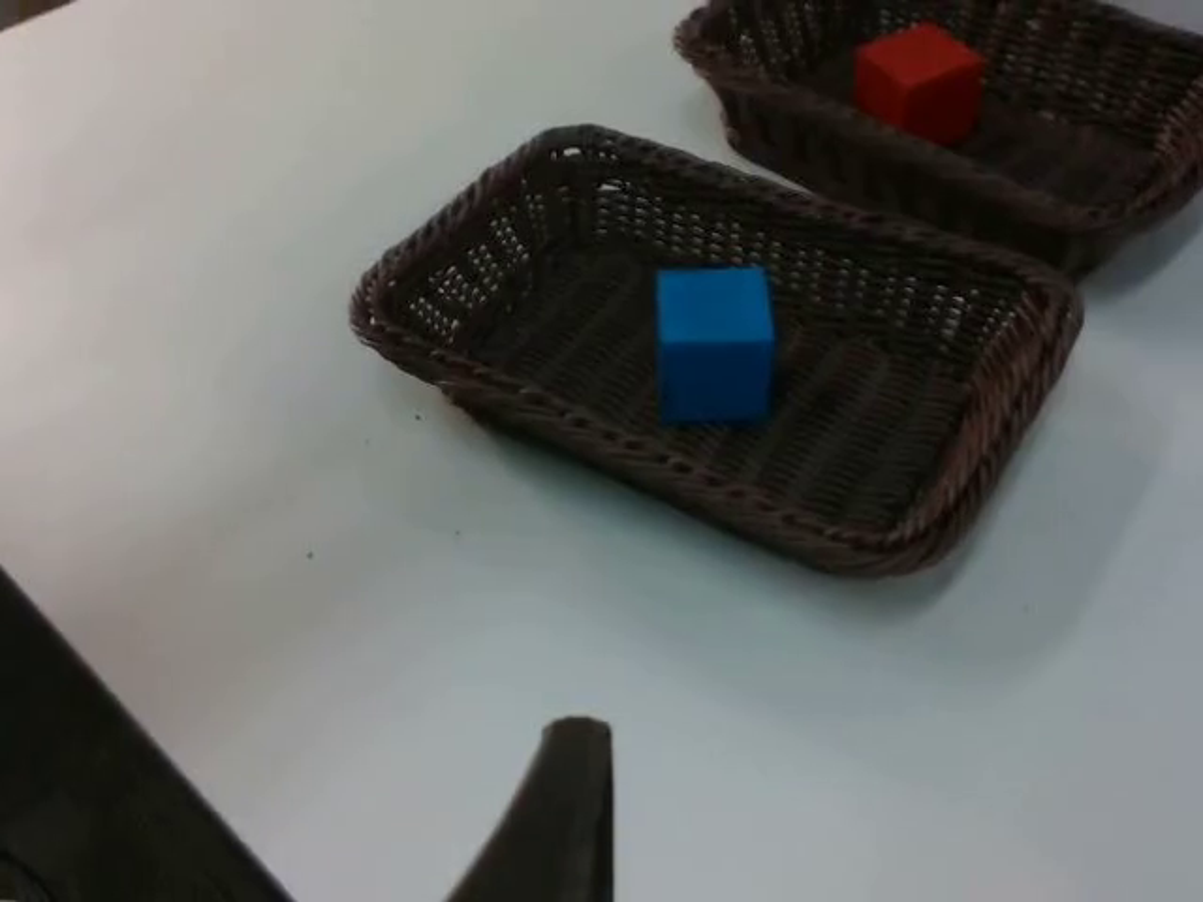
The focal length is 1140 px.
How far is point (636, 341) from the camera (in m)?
0.57
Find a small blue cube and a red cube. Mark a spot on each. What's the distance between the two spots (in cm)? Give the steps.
Small blue cube: at (711, 311), depth: about 50.4 cm
Red cube: at (916, 74), depth: about 61.6 cm
Gap in the image plane: about 18.6 cm
Depth gap = 61.6 - 50.4 = 11.2 cm
Straight-line distance = sqrt(gap in the image plane^2 + depth gap^2) = sqrt(18.6^2 + 11.2^2) = 21.7 cm
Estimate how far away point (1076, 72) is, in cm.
66.5
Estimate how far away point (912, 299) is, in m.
0.54
